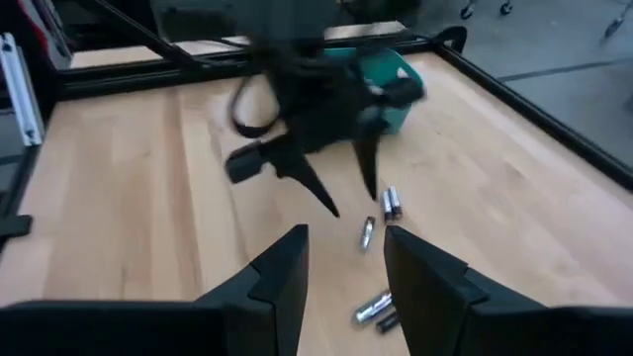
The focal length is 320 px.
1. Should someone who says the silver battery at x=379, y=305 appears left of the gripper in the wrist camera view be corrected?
yes
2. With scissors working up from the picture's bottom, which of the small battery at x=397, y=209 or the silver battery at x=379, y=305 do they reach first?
the silver battery
